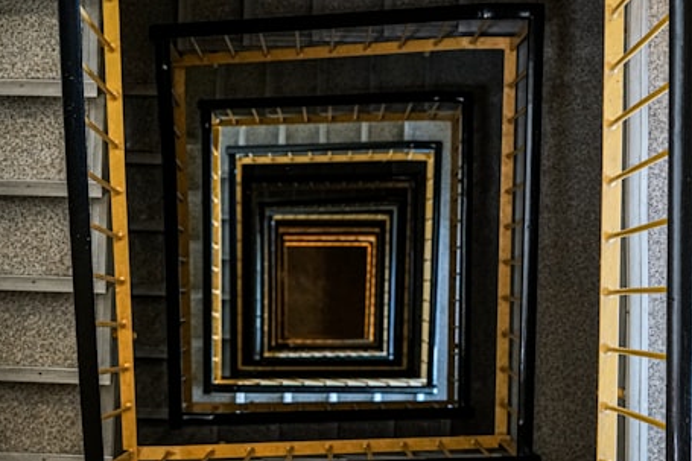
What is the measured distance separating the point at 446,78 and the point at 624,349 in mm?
1816

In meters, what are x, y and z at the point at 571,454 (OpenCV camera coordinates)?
(0.81, 0.80, 3.37)

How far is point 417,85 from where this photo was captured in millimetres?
3817

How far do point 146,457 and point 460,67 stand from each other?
1964 millimetres

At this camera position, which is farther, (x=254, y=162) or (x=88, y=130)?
(x=254, y=162)

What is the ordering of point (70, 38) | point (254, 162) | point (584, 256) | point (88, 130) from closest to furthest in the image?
point (70, 38), point (88, 130), point (584, 256), point (254, 162)

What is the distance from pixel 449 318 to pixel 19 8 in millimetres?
2227

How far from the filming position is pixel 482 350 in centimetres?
390

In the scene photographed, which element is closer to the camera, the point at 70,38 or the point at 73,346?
the point at 70,38

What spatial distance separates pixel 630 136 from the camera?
2449 millimetres

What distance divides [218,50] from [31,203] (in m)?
1.08

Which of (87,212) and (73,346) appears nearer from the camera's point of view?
(87,212)

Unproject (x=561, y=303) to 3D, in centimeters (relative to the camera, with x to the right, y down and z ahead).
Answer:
(78, 26, 335)

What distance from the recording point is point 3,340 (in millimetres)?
2942

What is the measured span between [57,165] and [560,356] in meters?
1.88

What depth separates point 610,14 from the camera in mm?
2333

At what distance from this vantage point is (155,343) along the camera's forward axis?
377cm

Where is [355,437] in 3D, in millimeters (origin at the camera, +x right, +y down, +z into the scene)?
(37, 901, 4041)

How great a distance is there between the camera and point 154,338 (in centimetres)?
377

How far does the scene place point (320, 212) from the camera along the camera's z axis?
15.8 feet

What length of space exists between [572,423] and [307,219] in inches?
76.5

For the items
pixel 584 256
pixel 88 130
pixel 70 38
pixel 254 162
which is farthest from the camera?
pixel 254 162

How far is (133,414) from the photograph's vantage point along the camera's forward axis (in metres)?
2.83
